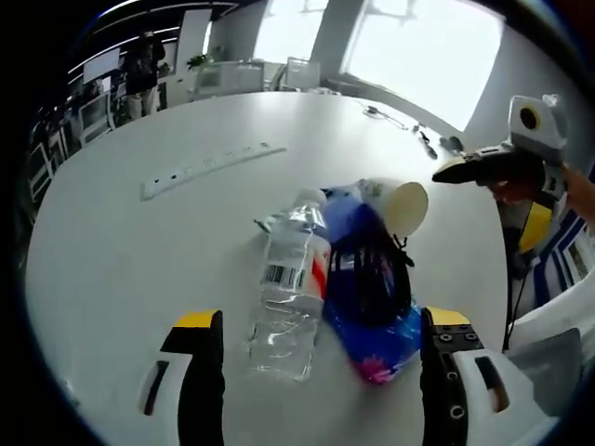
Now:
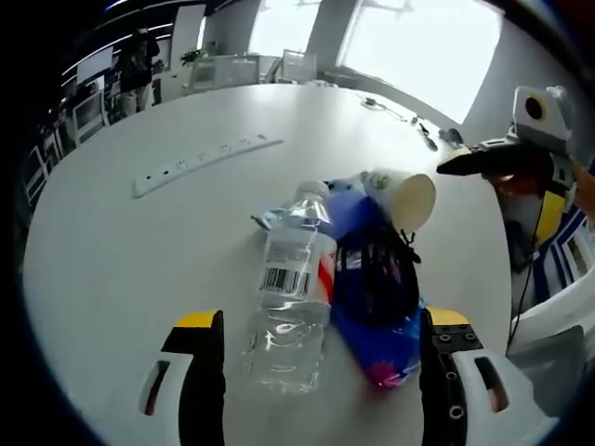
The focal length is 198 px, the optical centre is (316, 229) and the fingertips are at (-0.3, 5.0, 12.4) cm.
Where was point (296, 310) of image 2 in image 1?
[292, 303]
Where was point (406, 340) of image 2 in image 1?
[397, 338]
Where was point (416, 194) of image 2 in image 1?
[408, 201]
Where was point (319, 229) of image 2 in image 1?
[315, 233]
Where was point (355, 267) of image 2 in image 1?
[348, 268]
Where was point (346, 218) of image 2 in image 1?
[342, 223]
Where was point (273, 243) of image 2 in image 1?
[273, 244]
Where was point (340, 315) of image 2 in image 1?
[334, 312]
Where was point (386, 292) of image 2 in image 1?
[378, 292]
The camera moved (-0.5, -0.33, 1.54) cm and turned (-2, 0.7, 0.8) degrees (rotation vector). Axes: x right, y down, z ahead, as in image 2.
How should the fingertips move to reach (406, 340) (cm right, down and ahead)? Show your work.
In image 1: (397, 338)
Lens distortion: too large to triangulate
Estimated depth ≈ 14.7 cm
Right of the camera ≈ 8.3 cm
Down from the camera ≈ 10.2 cm
From the fingertips = (right, down, depth) - fingertips = (8.3, 10.2, 14.7) - (-0.3, 5.0, 12.4) = (8.6, 5.2, 2.3) cm
Is that point where the fingertips would close? no
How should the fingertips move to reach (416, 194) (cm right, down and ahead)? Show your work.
In image 1: (408, 201)
Lens distortion: too large to triangulate
Estimated depth ≈ 19.4 cm
Right of the camera ≈ 10.9 cm
Down from the camera ≈ -3.8 cm
From the fingertips = (right, down, depth) - fingertips = (10.9, -3.8, 19.4) - (-0.3, 5.0, 12.4) = (11.2, -8.8, 7.0) cm
Is that point where the fingertips would close? no
